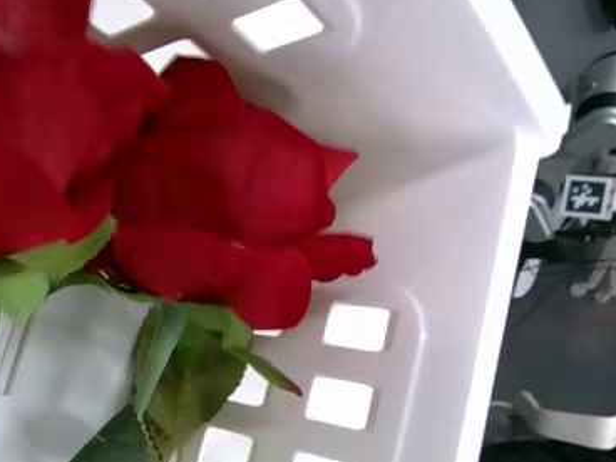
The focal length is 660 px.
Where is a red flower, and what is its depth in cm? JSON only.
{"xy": [211, 191], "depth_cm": 16.4}
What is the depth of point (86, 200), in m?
0.132
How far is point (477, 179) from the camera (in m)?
0.206
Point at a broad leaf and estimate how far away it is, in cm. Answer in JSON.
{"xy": [263, 367], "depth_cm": 22.1}
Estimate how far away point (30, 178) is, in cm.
11.9
